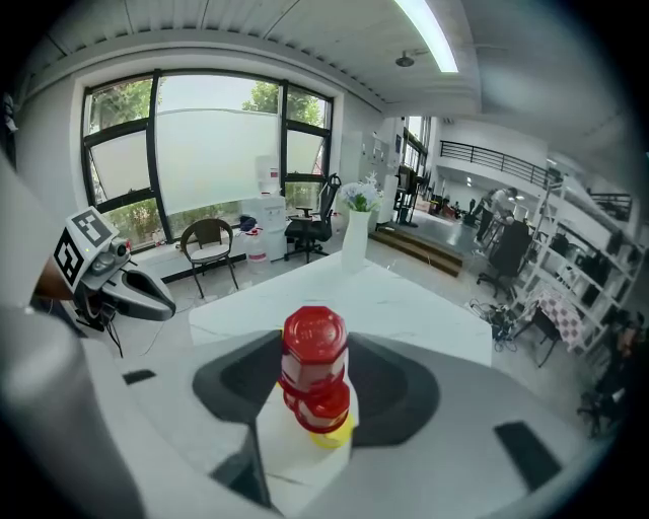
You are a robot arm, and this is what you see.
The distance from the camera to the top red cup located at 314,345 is 0.10 m.
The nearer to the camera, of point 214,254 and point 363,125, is point 214,254.
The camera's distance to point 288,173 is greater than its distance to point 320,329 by 2.14 m.
